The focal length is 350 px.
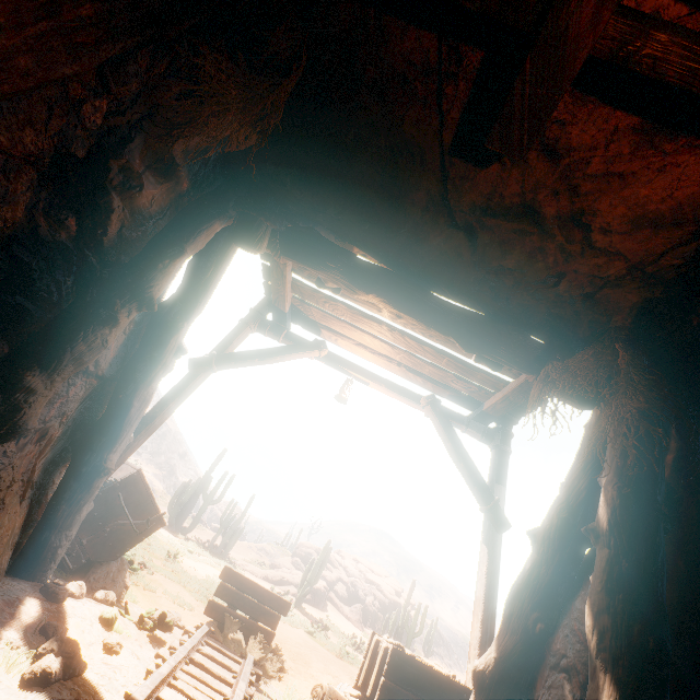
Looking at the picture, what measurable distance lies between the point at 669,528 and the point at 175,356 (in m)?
4.79

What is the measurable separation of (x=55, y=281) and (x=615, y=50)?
388 cm

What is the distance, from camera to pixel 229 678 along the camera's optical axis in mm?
3918

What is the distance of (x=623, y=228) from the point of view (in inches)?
103

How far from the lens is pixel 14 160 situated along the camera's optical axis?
2113 millimetres

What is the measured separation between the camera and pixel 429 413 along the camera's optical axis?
5.71 metres

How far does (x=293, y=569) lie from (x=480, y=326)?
31715 millimetres

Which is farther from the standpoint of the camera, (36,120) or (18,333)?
(18,333)

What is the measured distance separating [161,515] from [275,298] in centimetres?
372

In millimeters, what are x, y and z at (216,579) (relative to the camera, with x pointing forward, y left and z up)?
(13336, 5105, -8731)

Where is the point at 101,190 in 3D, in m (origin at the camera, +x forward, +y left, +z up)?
(2.63, 1.87, 1.20)

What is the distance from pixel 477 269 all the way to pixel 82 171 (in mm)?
3319

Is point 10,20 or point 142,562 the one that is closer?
point 10,20

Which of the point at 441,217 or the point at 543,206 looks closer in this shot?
the point at 543,206

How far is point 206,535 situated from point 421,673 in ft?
102

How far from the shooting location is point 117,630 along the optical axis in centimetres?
358

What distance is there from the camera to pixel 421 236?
11.1 feet

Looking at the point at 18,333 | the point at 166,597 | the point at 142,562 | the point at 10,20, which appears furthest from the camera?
the point at 142,562

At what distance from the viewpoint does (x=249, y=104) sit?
2.25 meters

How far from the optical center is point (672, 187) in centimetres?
233

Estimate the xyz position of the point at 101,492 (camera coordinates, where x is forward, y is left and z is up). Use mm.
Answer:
(4766, 3388, -1943)

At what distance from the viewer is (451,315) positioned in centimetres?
375

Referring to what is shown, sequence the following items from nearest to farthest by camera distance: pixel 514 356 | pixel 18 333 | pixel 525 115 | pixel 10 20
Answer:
1. pixel 10 20
2. pixel 525 115
3. pixel 18 333
4. pixel 514 356
